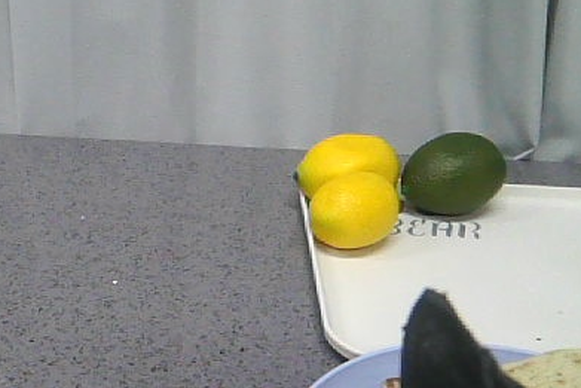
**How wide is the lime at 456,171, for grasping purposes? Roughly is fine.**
~3in.

